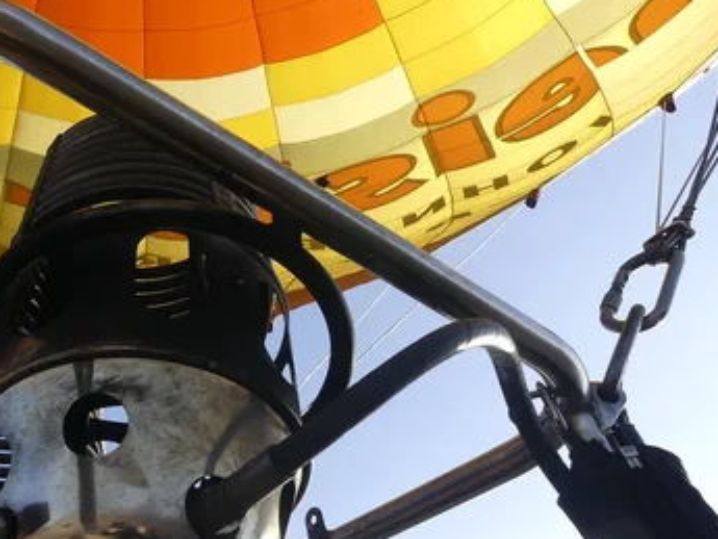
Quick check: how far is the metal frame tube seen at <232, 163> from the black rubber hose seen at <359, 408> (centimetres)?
I get 29.7 centimetres.
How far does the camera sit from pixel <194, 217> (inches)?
71.8 inches from the camera.
